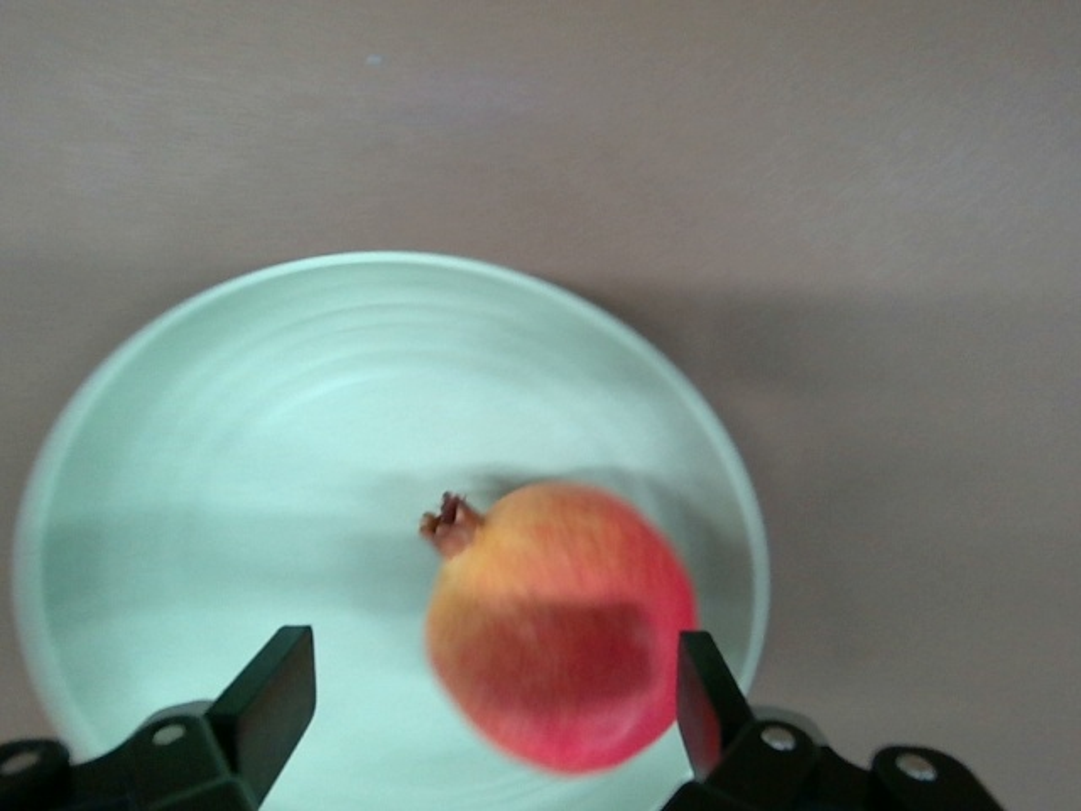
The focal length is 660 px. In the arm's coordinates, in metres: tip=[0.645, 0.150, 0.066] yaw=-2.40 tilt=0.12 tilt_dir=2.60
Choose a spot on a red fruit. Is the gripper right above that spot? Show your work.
Red fruit: pixel (558, 649)
Spot straight below the gripper: (502, 634)
Gap right in the image: about 0.015 m
Gap up in the image: about -0.003 m
Image right, in the arm's axes = (cos(yaw), sin(yaw)) = (cos(-2.40), sin(-2.40)) = (-0.737, -0.675)
Image up, in the arm's axes = (-sin(yaw), cos(yaw)) = (0.675, -0.737)
Move = gap right * image right + gap up * image up = 0.015 * (-0.737, -0.675) + (-0.003) * (0.675, -0.737) = (-0.013, -0.008) m
Target = tip + move = (0.645, 0.150) + (-0.013, -0.008) = (0.632, 0.142) m
Length of the move = sqrt((-0.013)^2 + (-0.008)^2) = 0.015 m
Lined up (within 0.02 m)? 0.015 < 0.02, so yes
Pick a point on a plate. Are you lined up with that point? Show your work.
Plate: pixel (218, 440)
Spot straight below the gripper: (502, 634)
Gap right in the image: about -0.088 m
Gap up in the image: about 0.040 m
Image right, in the arm's axes = (cos(yaw), sin(yaw)) = (cos(-2.40), sin(-2.40)) = (-0.737, -0.675)
Image up, in the arm's axes = (-sin(yaw), cos(yaw)) = (0.675, -0.737)
Move = gap right * image right + gap up * image up = -0.088 * (-0.737, -0.675) + 0.040 * (0.675, -0.737) = (0.092, 0.030) m
Target = tip + move = (0.645, 0.150) + (0.092, 0.030) = (0.737, 0.180) m
Length of the move = sqrt(0.092^2 + 0.030^2) = 0.097 m
Lined up (within 0.02 m)? 0.097 >= 0.02, so no
